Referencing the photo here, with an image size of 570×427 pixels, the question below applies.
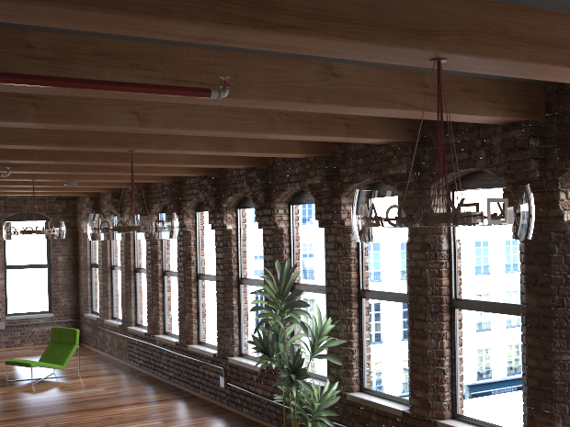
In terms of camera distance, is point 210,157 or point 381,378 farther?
point 210,157

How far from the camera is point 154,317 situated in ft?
44.4

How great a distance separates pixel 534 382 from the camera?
5.95 m

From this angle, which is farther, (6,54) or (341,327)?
(341,327)

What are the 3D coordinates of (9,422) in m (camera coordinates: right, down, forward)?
(-3.47, 2.65, 10.45)

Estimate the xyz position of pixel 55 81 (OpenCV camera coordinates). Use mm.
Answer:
(-985, -569, 3582)

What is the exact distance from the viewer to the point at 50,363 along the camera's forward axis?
13667 mm

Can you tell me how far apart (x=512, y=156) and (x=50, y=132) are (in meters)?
3.85

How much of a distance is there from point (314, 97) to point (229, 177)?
5866mm

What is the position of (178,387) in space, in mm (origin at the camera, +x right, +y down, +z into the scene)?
(-1609, 2643, 12433)

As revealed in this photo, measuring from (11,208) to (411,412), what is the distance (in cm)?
1213

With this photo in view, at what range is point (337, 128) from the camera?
6691 millimetres

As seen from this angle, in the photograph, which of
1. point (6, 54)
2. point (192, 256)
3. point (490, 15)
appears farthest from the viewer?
point (192, 256)

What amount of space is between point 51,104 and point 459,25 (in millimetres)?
3128

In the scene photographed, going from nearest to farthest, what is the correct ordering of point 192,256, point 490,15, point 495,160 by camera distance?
point 490,15
point 495,160
point 192,256

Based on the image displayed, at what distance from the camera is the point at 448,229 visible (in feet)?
10.6

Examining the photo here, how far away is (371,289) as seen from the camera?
820 cm

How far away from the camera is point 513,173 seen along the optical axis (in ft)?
19.6

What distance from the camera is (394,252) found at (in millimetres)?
7845

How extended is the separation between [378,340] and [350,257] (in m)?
0.89

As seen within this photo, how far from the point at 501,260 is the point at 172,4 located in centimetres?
436

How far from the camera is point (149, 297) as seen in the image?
44.8 feet

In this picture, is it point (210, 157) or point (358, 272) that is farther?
point (210, 157)
